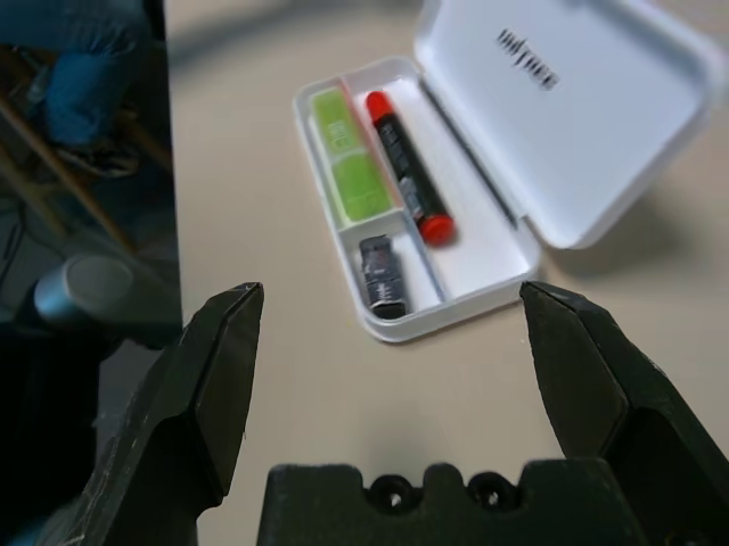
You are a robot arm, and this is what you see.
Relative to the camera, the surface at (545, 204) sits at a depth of 205 mm.
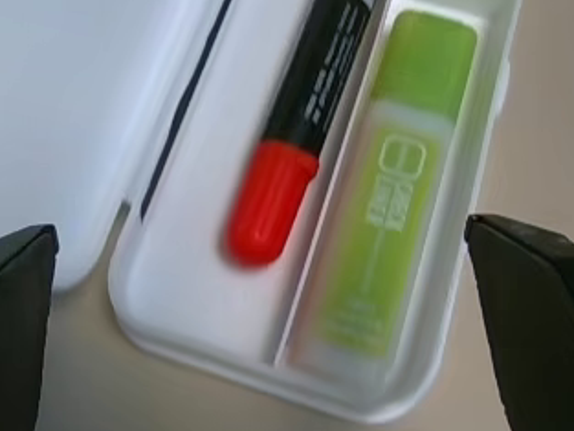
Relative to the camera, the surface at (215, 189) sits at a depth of 200 mm.
